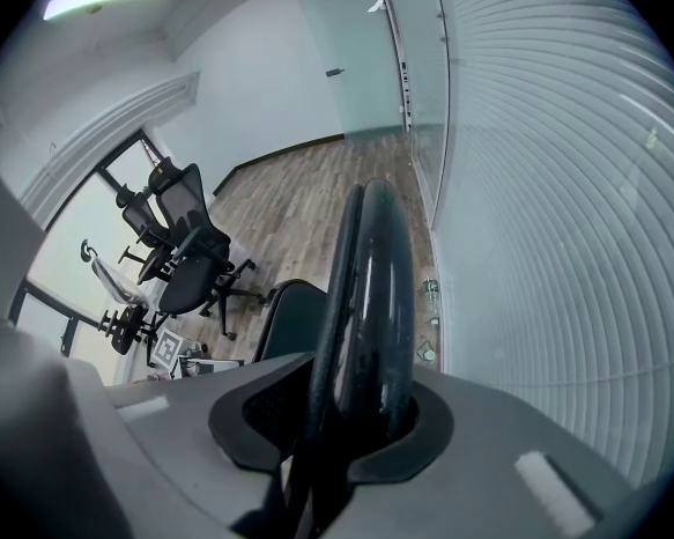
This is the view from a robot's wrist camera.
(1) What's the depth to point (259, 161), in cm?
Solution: 254 cm.
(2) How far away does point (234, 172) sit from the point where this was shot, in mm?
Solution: About 2641 mm.
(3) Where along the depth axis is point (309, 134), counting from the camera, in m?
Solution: Depth: 2.13 m.
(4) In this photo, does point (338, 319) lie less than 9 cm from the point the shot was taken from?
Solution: yes
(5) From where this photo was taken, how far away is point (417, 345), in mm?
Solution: 827 mm, roughly.
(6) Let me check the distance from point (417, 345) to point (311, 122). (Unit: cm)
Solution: That's roughly 277 cm.
